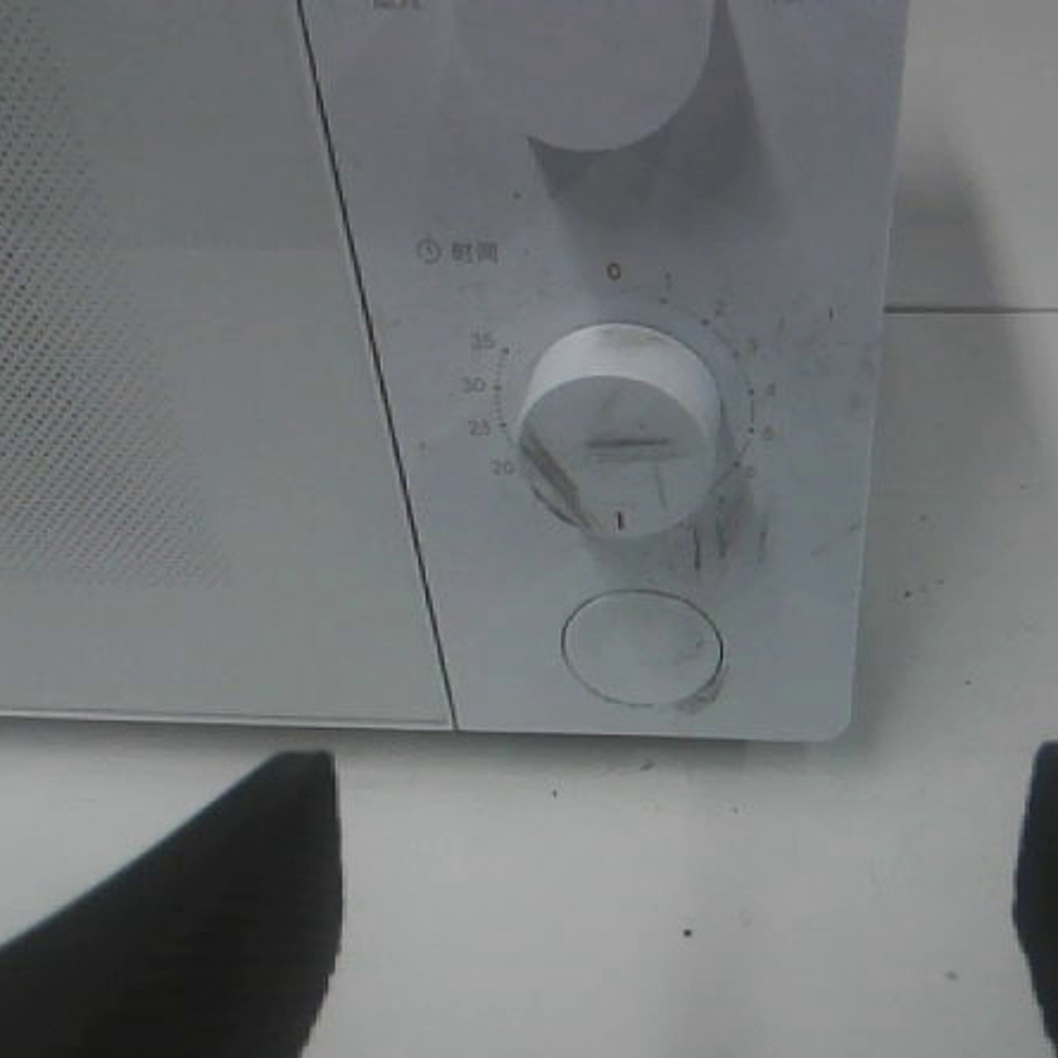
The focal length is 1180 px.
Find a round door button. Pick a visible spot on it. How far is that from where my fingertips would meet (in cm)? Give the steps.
Where the fingertips would meet: at (679, 832), depth: about 12.0 cm
Round door button: at (643, 650), depth: about 26.2 cm
Forward = object depth - fingertip depth = 26.2 - 12.0 = 14.2 cm
Right of the fingertips: about -0.8 cm
Down from the fingertips: about -0.3 cm
Straight-line distance = sqrt(forward^2 + right^2 + down^2) = sqrt(14.2^2 + (-0.8)^2 + (-0.3)^2) = 14.2 cm
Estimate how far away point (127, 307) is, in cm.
22.1
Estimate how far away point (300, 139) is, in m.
0.20
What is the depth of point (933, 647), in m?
0.33
